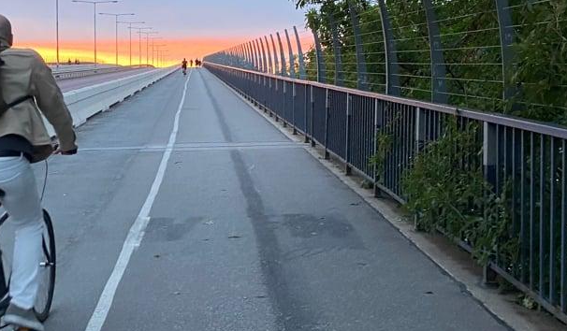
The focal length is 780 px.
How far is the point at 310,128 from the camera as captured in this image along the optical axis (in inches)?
633

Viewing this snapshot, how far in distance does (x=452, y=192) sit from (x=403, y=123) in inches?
87.6

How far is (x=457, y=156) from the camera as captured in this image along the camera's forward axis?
6543 millimetres

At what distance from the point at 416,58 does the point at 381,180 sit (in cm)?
211

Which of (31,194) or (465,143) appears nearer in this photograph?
(31,194)

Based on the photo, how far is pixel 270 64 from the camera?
1029 inches

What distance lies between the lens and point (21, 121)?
4.09 m

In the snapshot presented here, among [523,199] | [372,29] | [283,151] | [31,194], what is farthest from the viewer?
[283,151]

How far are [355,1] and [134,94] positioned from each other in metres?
27.6

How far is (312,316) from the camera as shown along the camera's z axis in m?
5.36

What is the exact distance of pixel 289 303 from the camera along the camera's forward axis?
18.5 feet

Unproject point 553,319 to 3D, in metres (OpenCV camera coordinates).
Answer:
(1.71, 0.97, 5.29)

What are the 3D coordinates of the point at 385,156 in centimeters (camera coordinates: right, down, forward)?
(115, -11, 915)

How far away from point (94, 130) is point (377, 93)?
38.7 ft

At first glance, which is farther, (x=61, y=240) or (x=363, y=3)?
(x=363, y=3)

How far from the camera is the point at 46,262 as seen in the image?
493 centimetres

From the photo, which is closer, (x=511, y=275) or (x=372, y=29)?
(x=511, y=275)

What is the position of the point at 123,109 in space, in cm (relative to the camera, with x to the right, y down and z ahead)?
(-597, -206, 2866)

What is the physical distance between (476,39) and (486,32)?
452 mm

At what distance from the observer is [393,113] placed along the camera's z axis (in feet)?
29.3

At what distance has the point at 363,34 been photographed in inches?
476

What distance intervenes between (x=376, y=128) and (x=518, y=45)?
4013 mm

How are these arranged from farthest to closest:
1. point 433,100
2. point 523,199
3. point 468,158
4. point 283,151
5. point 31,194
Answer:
point 283,151 → point 433,100 → point 468,158 → point 523,199 → point 31,194
